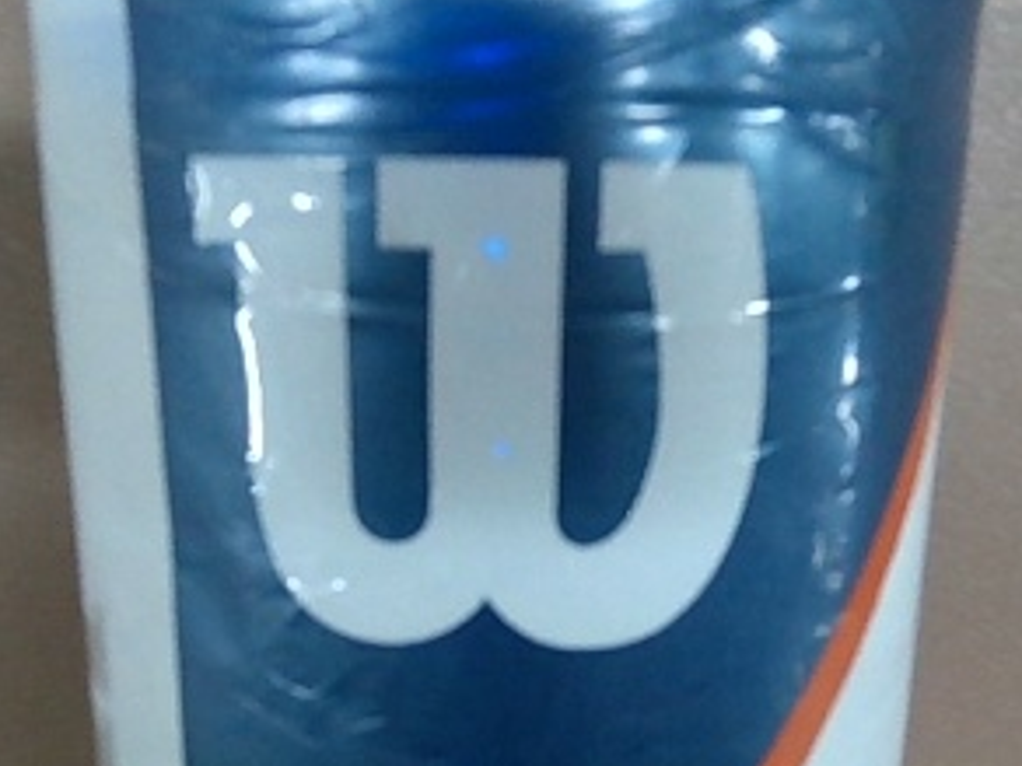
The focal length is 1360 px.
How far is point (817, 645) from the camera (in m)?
0.099
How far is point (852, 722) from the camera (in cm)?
10.3
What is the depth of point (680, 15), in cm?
8.1
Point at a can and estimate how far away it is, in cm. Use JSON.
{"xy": [505, 120], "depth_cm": 8.2}
